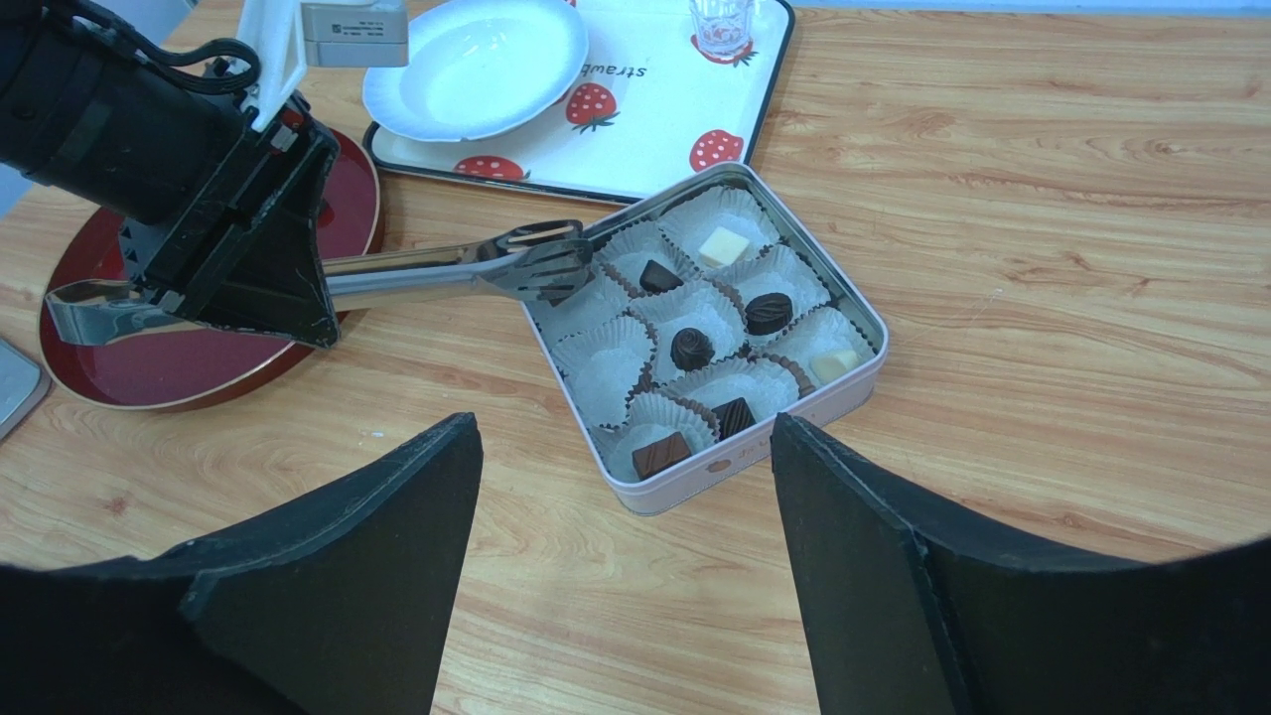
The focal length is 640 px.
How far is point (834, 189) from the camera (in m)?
0.49
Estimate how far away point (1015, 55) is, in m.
0.53
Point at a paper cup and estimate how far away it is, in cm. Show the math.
Location: (659, 415)
Edge pixels: (600, 455), (703, 407)
Size in the image = √((703 − 600)² + (455 − 407)²) = 114 px
True size ≈ 6.9 cm
Depth = focal length × true size ÷ size in the image = 640 × 6.9 ÷ 114 = 38.7 cm
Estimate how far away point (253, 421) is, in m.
0.47
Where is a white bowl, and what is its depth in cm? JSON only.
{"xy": [496, 48], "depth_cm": 60.9}
